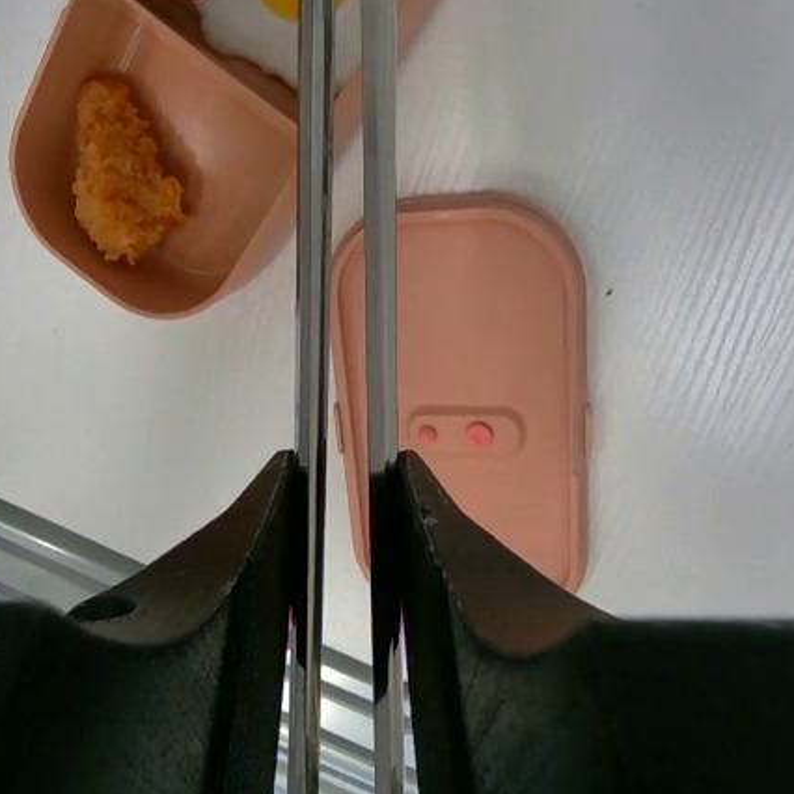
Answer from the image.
Query: distance from camera to the egg near 248,10?
(A) 12.8 cm
(B) 55.6 cm
(C) 26.7 cm
(D) 115.9 cm
Result: C
Query: Relative to the gripper, how far over to the left or right is the lid near 489,274?
(A) left by 5.2 cm
(B) right by 5.2 cm
Result: B
Query: Relative to the gripper, how far over to the left or right is the egg near 248,10?
(A) right by 3.8 cm
(B) left by 3.8 cm
Result: B
Query: tcp to the lid near 489,274 along the approach axis, how far
(A) 47.7 cm
(B) 12.3 cm
(C) 6.2 cm
(D) 24.2 cm
Result: B
